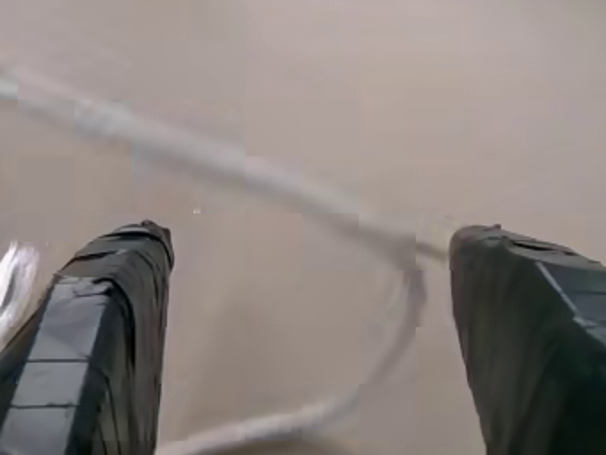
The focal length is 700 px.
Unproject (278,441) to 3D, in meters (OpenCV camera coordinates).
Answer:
(-0.004, 0.034, 0.114)

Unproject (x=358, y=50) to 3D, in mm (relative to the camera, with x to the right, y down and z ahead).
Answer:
(14, -46, 182)

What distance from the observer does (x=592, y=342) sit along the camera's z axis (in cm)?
6.8

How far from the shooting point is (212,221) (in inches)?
5.56

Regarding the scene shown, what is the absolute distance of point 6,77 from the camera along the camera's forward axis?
0.538 feet

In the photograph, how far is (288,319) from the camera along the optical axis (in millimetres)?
129

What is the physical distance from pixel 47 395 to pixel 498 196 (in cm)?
11.3

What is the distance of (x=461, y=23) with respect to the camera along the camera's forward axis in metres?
0.19

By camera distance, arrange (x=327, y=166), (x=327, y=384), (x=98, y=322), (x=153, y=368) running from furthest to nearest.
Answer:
(x=327, y=166), (x=327, y=384), (x=153, y=368), (x=98, y=322)

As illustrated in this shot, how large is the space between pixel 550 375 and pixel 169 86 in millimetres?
120

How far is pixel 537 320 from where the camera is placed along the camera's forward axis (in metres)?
0.08

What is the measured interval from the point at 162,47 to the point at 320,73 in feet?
0.14

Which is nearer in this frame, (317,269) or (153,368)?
(153,368)

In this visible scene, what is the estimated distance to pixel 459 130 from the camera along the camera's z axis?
6.47 inches

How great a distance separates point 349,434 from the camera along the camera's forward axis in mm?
115

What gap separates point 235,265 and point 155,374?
39 mm

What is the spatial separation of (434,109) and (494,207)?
32 mm

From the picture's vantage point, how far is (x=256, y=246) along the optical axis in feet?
0.45

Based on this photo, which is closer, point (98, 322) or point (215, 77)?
point (98, 322)

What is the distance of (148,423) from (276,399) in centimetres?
2.9

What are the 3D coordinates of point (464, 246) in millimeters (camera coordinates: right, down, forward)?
(25, 3, 112)

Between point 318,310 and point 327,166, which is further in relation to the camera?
point 327,166

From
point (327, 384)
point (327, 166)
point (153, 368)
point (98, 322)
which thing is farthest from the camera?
point (327, 166)
